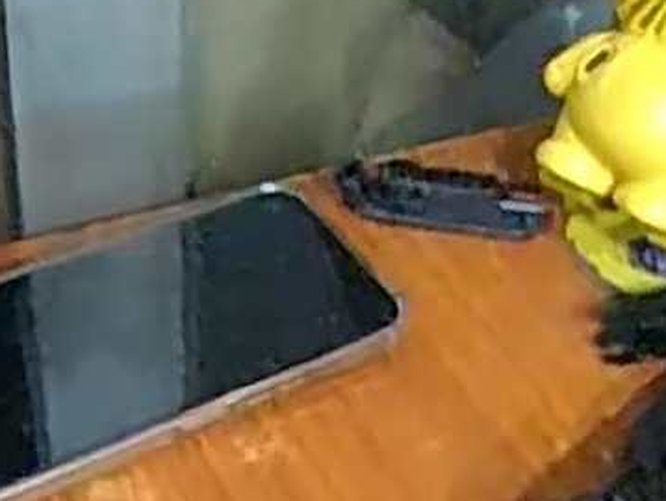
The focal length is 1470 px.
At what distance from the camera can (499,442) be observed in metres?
0.44

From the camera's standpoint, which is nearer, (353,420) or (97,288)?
(353,420)

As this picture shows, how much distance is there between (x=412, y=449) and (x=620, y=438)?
62mm

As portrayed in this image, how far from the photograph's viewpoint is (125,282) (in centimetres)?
52.3

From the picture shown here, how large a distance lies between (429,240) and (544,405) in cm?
8.2

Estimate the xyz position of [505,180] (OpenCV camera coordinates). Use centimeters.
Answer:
(6.0, -2.4, 51.0)

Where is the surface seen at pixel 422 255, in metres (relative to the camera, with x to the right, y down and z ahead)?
(0.031, 0.002, 0.505)

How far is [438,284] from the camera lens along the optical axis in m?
0.50

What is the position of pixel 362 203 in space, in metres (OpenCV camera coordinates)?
(0.010, -0.016, 0.510)

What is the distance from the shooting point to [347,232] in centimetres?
49.5

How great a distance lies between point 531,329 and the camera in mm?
485

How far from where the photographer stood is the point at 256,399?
1.441ft

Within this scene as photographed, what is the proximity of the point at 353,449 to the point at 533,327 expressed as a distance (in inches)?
3.26

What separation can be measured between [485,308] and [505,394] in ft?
0.14

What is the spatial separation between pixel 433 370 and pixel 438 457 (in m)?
0.04

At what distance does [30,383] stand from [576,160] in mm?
226

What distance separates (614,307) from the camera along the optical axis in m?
0.49

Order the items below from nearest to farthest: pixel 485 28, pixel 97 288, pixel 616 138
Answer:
pixel 616 138, pixel 97 288, pixel 485 28

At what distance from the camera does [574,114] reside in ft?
1.42

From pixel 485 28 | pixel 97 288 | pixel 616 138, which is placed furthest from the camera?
pixel 485 28

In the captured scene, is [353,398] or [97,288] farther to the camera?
[97,288]

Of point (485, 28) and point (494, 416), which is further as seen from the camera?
point (485, 28)

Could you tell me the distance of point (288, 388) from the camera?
0.45 meters
